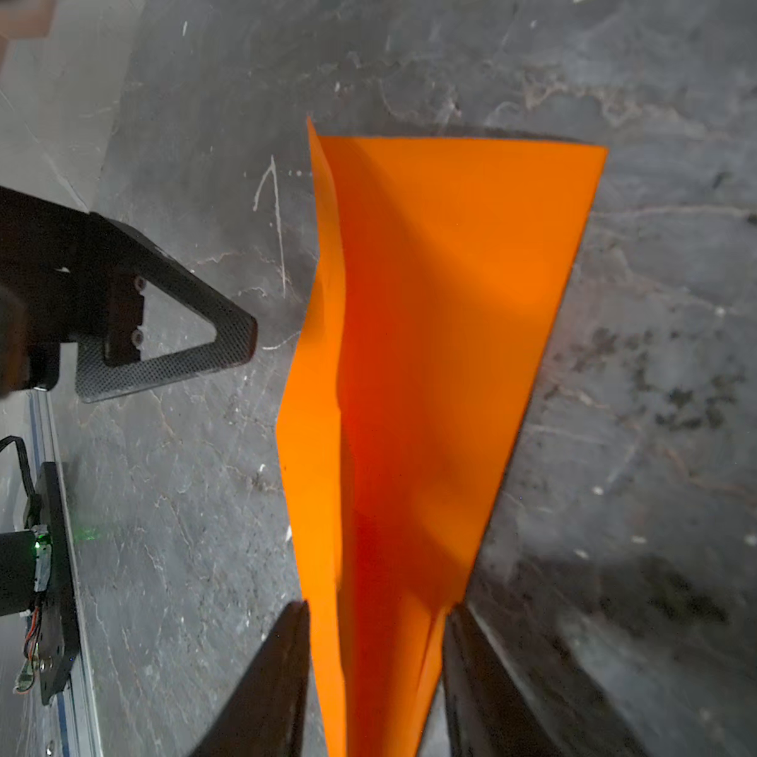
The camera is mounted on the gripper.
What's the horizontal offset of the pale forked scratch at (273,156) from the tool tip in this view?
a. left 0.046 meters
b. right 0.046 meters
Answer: a.
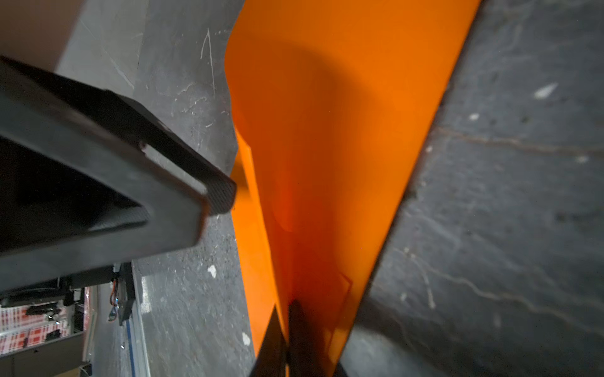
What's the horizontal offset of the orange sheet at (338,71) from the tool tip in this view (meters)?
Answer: right 0.020 meters
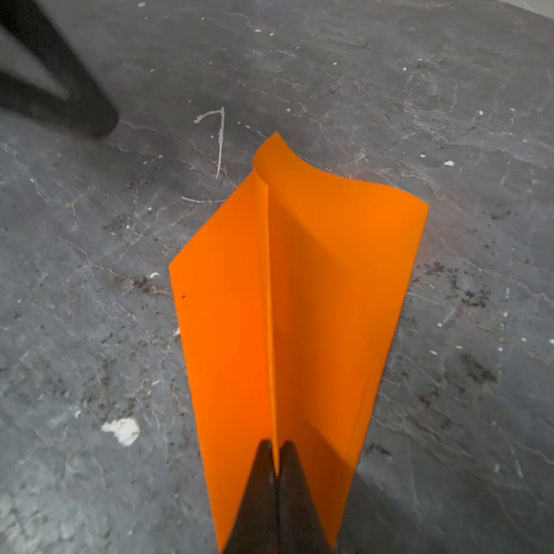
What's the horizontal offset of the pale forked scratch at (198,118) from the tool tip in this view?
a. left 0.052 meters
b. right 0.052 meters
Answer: a.
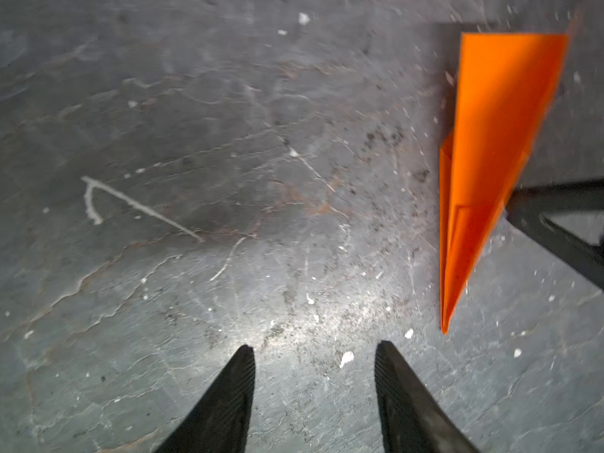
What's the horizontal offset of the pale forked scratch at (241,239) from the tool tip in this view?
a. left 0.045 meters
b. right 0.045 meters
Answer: a.
